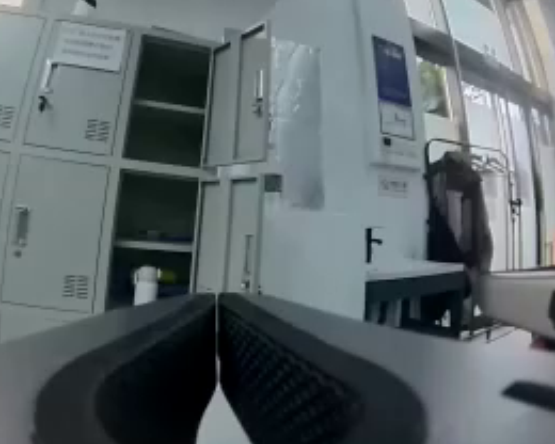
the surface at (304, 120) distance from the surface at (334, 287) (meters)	0.60
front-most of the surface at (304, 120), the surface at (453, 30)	surface at (304, 120)
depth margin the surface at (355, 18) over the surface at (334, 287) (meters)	0.72
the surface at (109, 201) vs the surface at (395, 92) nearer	surface at (109, 201)
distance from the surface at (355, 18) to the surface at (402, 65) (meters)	0.45
